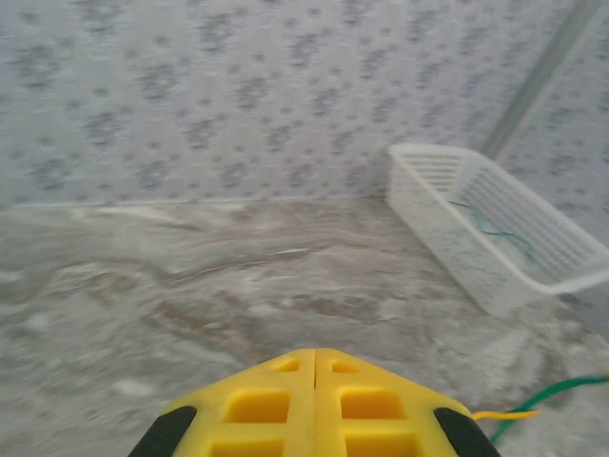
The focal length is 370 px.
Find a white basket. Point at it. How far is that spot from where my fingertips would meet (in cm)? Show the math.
Where the fingertips would meet: pixel (314, 369), depth ~ 9.3 cm
White basket: pixel (504, 261), depth ~ 47.1 cm
Forward = object depth - fingertip depth = 47.1 - 9.3 = 37.8 cm
Right of the fingertips ~ 24.7 cm
Down from the fingertips ~ 0.6 cm
Total distance = sqrt(forward**2 + right**2 + down**2) = sqrt(37.8**2 + 24.7**2 + 0.6**2) = 45.2 cm
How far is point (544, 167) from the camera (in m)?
0.71
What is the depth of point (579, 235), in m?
0.62
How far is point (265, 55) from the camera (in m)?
0.46
